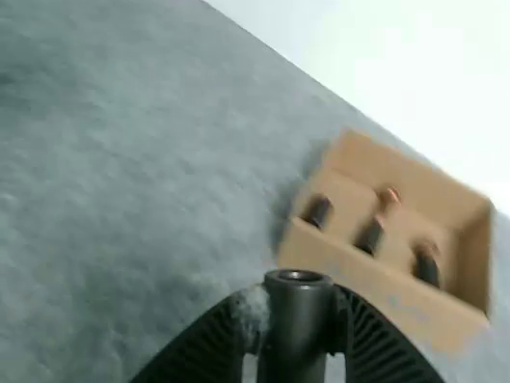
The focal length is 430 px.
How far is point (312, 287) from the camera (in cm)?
10.8
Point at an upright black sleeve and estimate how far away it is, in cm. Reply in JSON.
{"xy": [291, 362], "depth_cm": 10.9}
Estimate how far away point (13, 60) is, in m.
0.40
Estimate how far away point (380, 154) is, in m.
0.42
